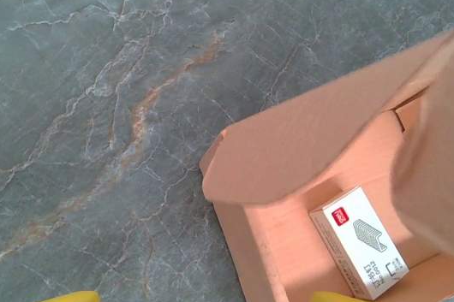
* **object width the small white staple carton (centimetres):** 3
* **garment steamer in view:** 0
